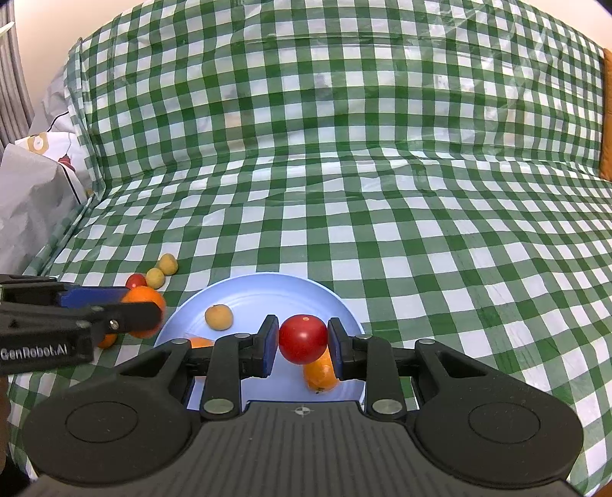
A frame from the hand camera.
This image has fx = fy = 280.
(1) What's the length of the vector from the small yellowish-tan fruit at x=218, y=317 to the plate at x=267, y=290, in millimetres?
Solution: 61 mm
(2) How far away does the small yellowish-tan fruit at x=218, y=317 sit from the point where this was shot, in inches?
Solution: 10.5 in
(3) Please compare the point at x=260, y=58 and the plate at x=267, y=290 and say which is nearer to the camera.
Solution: the plate at x=267, y=290
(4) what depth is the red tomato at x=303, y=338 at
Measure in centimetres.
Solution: 12.6 cm
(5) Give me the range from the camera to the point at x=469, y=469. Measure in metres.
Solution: 0.034 m
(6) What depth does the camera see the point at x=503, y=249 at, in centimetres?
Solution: 31.9 cm
